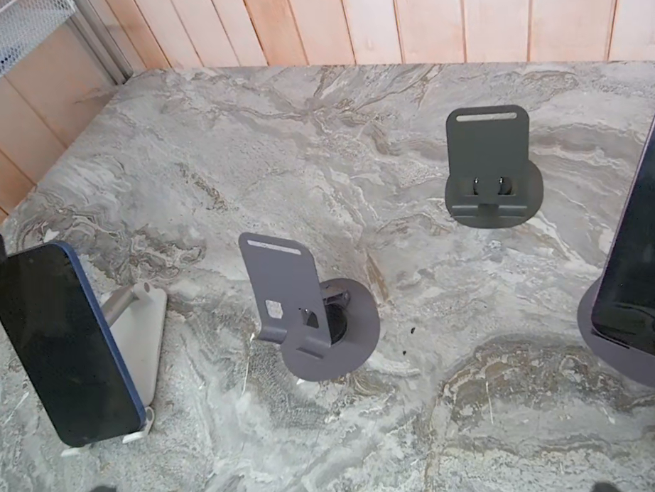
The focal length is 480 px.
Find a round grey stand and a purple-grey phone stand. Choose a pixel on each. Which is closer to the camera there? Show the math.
Round grey stand: pixel (347, 355), depth ~ 36.4 cm
Purple-grey phone stand: pixel (319, 320), depth ~ 31.8 cm
Depths: 31.8 < 36.4
Closer to the camera: purple-grey phone stand
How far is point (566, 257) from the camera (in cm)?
36.3
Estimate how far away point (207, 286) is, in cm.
44.7
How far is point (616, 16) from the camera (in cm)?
46.2
